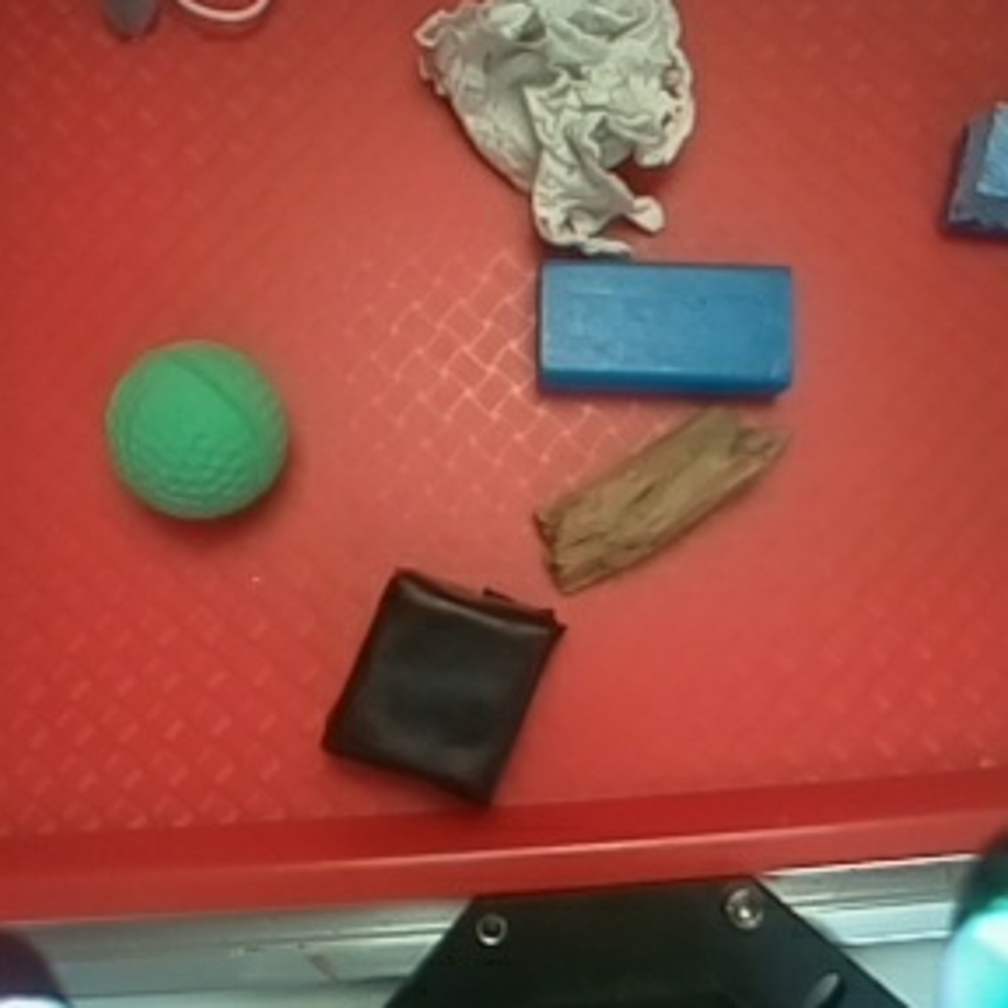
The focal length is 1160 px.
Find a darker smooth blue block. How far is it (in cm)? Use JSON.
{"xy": [670, 323], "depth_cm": 27.9}
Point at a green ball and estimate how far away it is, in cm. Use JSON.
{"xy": [201, 428], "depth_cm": 26.1}
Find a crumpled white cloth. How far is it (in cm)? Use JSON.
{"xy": [565, 64], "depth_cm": 26.9}
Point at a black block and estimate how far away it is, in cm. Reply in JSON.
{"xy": [446, 680], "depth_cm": 26.8}
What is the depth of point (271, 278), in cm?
29.1
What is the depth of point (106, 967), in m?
0.282
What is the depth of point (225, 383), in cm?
26.4
